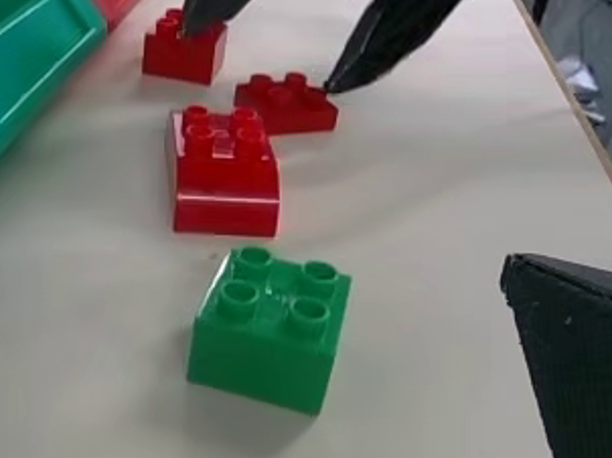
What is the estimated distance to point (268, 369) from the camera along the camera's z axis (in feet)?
0.602

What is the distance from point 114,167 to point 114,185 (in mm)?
12

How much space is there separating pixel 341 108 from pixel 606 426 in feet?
0.892

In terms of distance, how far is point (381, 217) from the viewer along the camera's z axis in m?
0.274

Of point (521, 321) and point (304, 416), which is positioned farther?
point (304, 416)

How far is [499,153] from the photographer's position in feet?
1.086

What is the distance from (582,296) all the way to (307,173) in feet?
0.673

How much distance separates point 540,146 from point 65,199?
7.68 inches

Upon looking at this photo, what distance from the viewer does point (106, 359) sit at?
7.54 inches

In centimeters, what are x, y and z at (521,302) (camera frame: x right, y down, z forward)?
(2.7, 0.9, 10.6)

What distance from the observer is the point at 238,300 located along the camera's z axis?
180 mm

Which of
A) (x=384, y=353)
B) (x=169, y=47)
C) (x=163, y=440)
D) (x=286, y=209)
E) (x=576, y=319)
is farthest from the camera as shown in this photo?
(x=169, y=47)

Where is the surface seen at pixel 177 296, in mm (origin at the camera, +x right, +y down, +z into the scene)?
(-36, 19, 218)

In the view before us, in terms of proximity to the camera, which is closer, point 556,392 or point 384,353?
point 556,392

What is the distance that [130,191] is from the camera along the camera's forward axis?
0.859ft

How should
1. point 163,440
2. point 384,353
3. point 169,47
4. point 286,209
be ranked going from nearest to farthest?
point 163,440
point 384,353
point 286,209
point 169,47

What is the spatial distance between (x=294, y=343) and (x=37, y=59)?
0.141 metres

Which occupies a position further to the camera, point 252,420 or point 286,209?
point 286,209

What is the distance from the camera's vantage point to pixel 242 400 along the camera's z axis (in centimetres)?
18.9

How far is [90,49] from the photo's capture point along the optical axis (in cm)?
28.8

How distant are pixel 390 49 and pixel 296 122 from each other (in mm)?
47

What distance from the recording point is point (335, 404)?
0.639 ft

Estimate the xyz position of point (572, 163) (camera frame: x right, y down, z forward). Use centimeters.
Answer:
(10.4, -2.6, 33.4)
